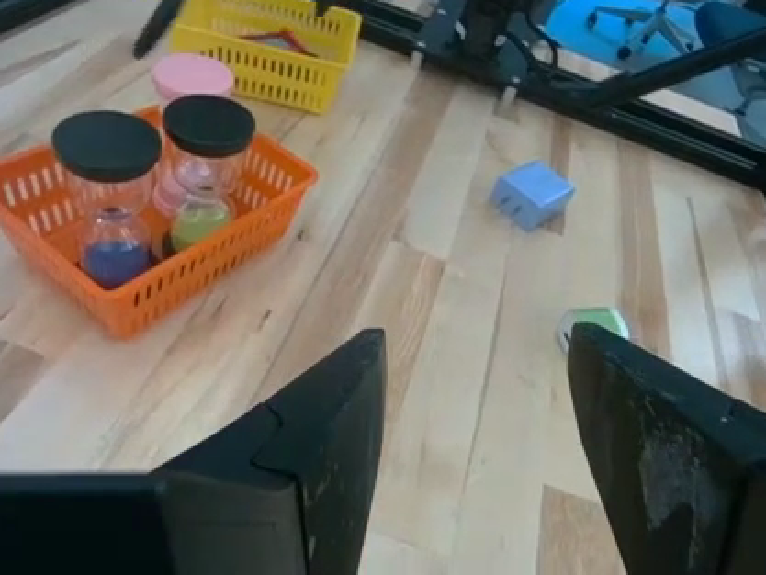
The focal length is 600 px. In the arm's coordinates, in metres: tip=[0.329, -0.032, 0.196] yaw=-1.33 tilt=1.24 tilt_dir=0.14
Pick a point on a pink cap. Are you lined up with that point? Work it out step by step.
Pink cap: pixel (188, 72)
Where the gripper would land if lowered vertically: below the image
Error right in the image ≈ -0.127 m
Error up in the image ≈ 0.250 m
Image right, in the arm's axes = (cos(yaw), sin(yaw)) = (cos(-1.33), sin(-1.33)) = (0.238, -0.971)
Image up, in the arm's axes = (-sin(yaw), cos(yaw)) = (0.971, 0.238)
Move = error right × image right + error up × image up = -0.127 × (0.238, -0.971) + 0.250 × (0.971, 0.238) = (0.213, 0.183) m
Target = tip + move = (0.329, -0.032) + (0.213, 0.183) = (0.542, 0.151) m
Length of the move = √(0.213² + 0.183²) = 0.281 m
Lined up (within 0.02 m)? 0.281 ≥ 0.02, so no
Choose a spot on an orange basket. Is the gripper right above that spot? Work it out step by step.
Orange basket: pixel (19, 182)
Where the gripper would land if lowered vertically: below the image
Error right in the image ≈ -0.197 m
Error up in the image ≈ 0.192 m
Image right, in the arm's axes = (cos(yaw), sin(yaw)) = (cos(-1.33), sin(-1.33)) = (0.238, -0.971)
Image up, in the arm's axes = (-sin(yaw), cos(yaw)) = (0.971, 0.238)
Move = error right × image right + error up × image up = -0.197 × (0.238, -0.971) + 0.192 × (0.971, 0.238) = (0.140, 0.237) m
Target = tip + move = (0.329, -0.032) + (0.140, 0.237) = (0.469, 0.205) m
Length of the move = √(0.140² + 0.237²) = 0.275 m
Lined up (within 0.02 m)? 0.275 ≥ 0.02, so no
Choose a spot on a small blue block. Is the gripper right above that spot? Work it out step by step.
Small blue block: pixel (533, 191)
Where the gripper would land if lowered vertically: below the image
Error right in the image ≈ 0.122 m
Error up in the image ≈ 0.330 m
Image right, in the arm's axes = (cos(yaw), sin(yaw)) = (cos(-1.33), sin(-1.33)) = (0.238, -0.971)
Image up, in the arm's axes = (-sin(yaw), cos(yaw)) = (0.971, 0.238)
Move = error right × image right + error up × image up = 0.122 × (0.238, -0.971) + 0.330 × (0.971, 0.238) = (0.349, -0.040) m
Target = tip + move = (0.329, -0.032) + (0.349, -0.040) = (0.678, -0.072) m
Length of the move = √(0.349² + (-0.040)²) = 0.351 m
Lined up (within 0.02 m)? 0.351 ≥ 0.02, so no
